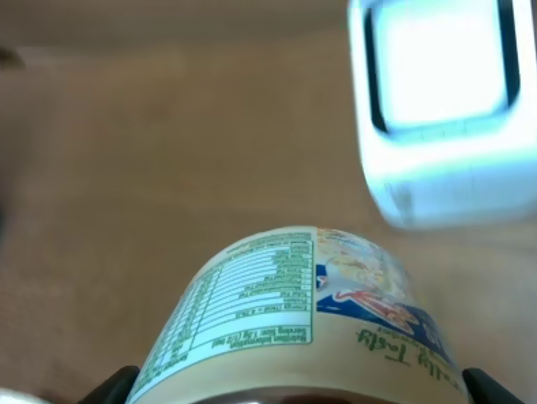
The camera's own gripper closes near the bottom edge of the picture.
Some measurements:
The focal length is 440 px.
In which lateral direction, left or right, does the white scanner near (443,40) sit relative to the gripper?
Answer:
The answer is right.
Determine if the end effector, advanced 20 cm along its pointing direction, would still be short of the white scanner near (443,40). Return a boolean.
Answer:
False
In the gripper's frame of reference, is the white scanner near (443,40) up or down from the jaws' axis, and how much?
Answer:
Move 6.6 cm up.
